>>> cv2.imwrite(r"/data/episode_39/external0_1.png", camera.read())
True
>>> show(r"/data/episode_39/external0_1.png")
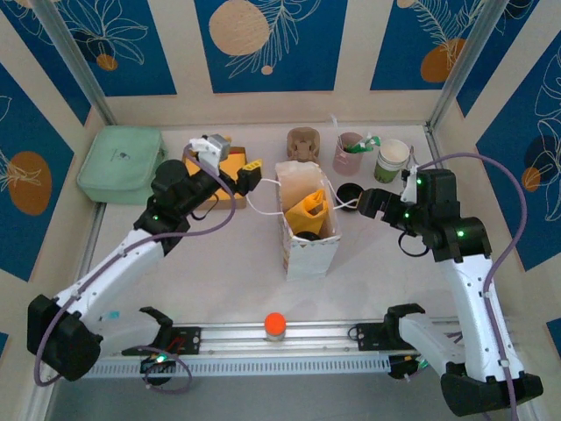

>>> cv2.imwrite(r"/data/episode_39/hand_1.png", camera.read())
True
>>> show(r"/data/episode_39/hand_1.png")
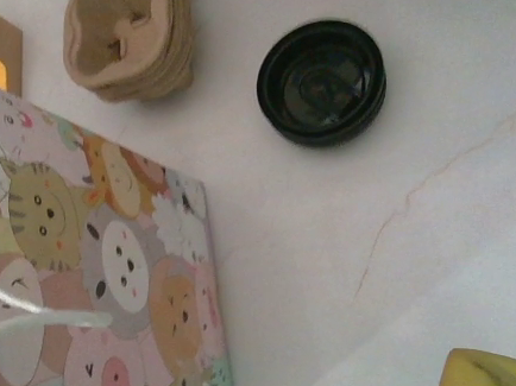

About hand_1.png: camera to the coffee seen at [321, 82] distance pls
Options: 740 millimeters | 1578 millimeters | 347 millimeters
347 millimeters
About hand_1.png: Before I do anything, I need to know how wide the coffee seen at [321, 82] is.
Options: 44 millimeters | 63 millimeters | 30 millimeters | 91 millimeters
91 millimeters
